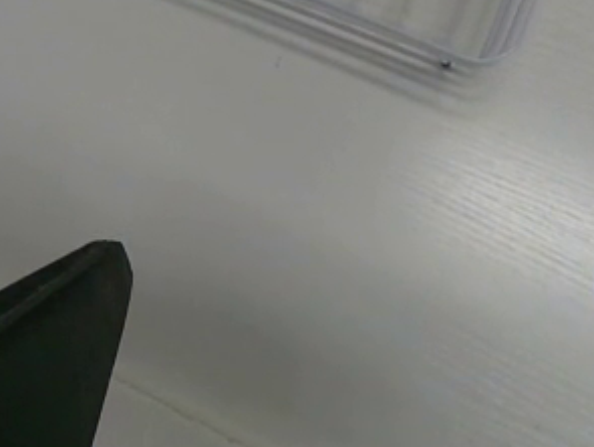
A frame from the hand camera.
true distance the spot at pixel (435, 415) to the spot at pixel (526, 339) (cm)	6.8
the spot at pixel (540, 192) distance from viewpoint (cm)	45.0
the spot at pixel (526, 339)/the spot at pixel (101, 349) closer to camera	spot at pixel (101, 349)
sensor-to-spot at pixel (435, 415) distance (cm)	45.8
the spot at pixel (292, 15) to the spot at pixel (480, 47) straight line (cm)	11.5
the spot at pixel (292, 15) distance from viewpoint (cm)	47.7
